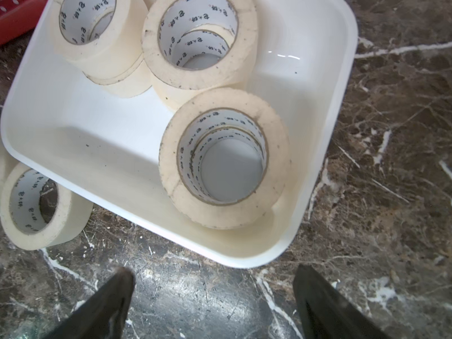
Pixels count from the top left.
Cropping away the half of the image with the tape, which half would be kept, left or right?
Right.
If a marble started at the tape and rolled straight toward the right edge of the photo, would it cross the photo's centre line?
Yes.
